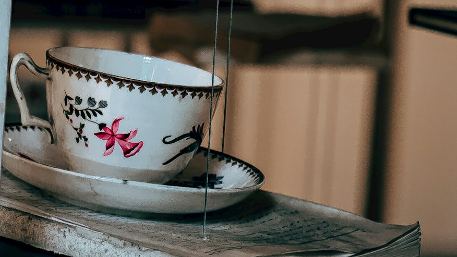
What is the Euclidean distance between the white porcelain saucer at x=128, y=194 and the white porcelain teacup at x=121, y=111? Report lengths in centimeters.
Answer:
roughly 4.7 centimeters
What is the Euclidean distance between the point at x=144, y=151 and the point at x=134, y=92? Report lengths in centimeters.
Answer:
roughly 3.4 centimeters
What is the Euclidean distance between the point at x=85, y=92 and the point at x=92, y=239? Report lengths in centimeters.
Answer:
roughly 10.1 centimeters
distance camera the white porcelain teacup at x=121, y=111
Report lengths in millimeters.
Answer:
roughly 847 millimeters
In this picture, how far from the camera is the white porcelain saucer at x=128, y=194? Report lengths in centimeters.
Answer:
roughly 83.5 centimeters
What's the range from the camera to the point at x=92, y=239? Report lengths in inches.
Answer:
roughly 31.1 inches
